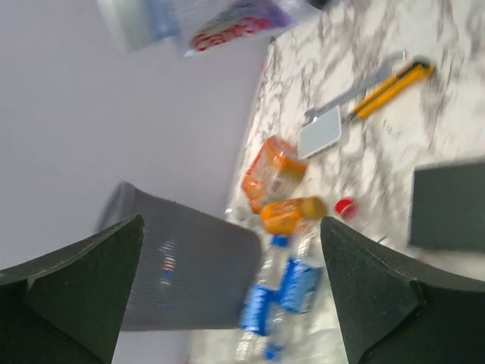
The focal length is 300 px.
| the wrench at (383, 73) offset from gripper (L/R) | 23 cm to the right |
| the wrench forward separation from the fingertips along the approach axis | 36 cm |
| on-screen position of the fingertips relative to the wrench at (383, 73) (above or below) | below |
